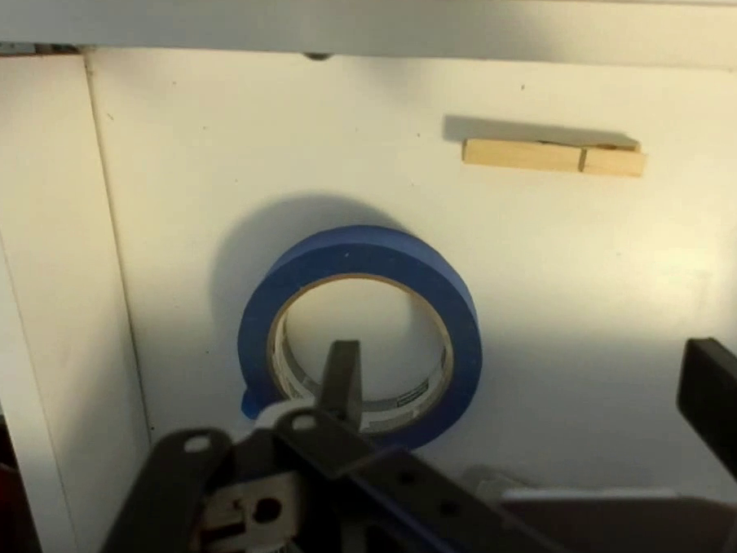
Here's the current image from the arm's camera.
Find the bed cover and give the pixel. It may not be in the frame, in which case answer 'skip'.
skip
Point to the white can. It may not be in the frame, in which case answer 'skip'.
skip
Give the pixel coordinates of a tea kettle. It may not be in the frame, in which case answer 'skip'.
skip
